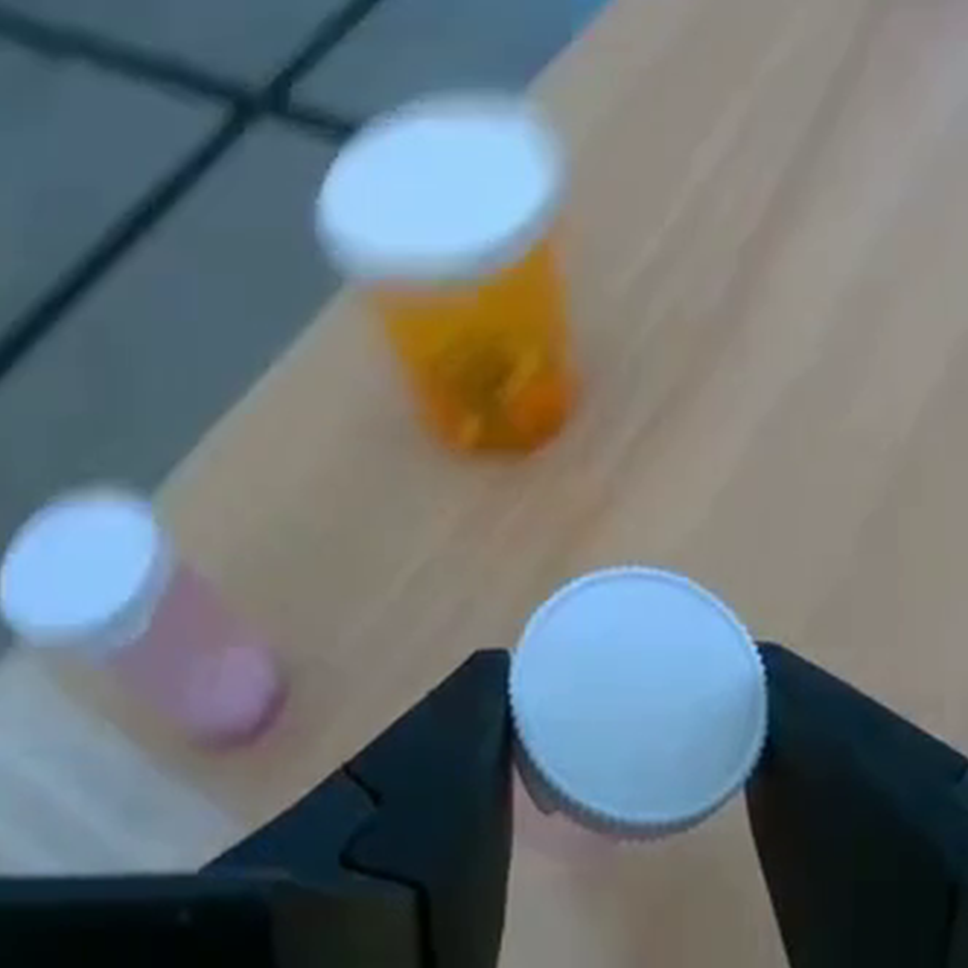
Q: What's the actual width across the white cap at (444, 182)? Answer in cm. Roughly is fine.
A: 5 cm.
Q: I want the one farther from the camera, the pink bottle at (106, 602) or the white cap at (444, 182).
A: The white cap.
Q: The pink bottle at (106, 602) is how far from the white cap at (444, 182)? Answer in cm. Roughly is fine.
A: 10 cm.
